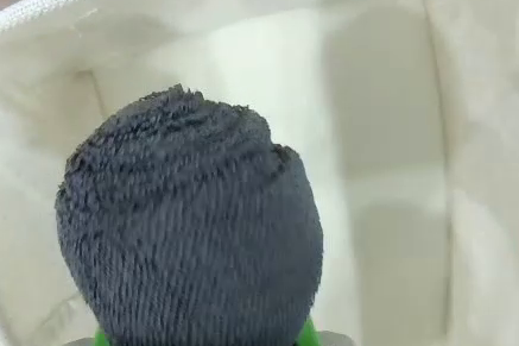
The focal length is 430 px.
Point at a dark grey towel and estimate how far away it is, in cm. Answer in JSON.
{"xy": [187, 243], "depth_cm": 9.8}
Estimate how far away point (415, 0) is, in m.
0.19
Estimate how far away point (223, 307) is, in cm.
10.1
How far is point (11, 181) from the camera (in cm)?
18.3
